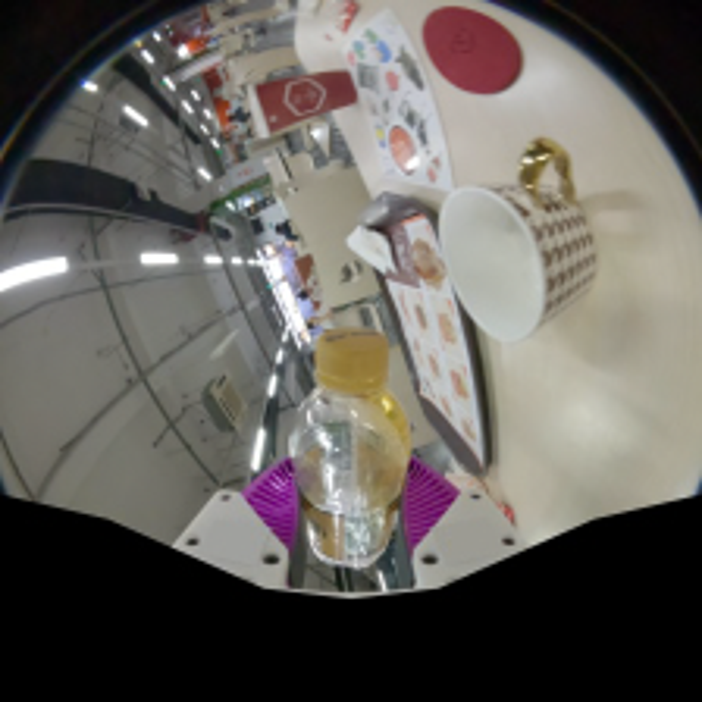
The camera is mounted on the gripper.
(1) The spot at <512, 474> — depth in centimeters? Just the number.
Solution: 28
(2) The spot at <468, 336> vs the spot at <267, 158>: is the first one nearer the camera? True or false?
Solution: true
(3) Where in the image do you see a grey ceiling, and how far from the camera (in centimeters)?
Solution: <126, 346>, 272 centimetres
